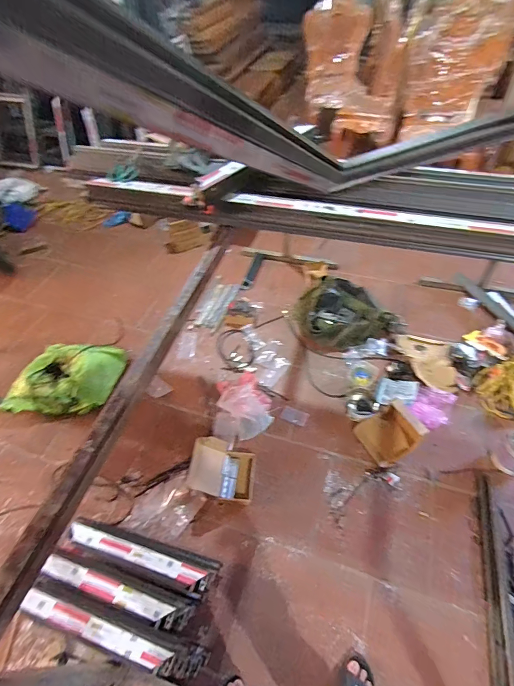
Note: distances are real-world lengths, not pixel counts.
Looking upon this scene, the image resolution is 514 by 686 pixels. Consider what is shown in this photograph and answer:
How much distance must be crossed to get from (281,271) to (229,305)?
42.8 centimetres

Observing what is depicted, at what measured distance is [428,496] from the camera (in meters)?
1.437

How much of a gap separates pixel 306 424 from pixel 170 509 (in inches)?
25.46

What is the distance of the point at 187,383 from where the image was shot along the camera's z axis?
1.790 meters

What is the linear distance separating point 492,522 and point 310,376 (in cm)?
90.8

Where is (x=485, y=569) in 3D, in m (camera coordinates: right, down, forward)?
(0.773, 0.768, 1.228)

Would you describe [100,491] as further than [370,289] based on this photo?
No

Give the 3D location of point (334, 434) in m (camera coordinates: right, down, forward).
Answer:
(0.334, 0.392, 1.558)

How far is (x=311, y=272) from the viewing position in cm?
221.0

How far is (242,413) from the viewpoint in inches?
60.08

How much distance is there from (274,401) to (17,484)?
111.4cm

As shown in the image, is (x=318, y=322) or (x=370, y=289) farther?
(x=370, y=289)

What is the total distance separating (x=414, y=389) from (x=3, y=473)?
1.842 metres

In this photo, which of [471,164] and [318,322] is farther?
[471,164]

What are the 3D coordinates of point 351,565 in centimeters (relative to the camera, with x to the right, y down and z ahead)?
(33.3, 78.2, 127.5)

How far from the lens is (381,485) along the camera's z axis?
4.735 ft

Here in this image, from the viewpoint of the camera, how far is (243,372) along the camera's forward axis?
1822mm

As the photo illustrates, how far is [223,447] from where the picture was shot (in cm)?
150.7

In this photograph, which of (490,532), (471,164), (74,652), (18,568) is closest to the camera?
(18,568)

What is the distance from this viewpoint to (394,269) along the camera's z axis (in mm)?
2343

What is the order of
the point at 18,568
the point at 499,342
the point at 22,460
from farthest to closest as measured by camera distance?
the point at 499,342, the point at 22,460, the point at 18,568

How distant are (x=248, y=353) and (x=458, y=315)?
3.869 feet

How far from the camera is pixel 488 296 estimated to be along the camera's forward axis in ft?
6.825
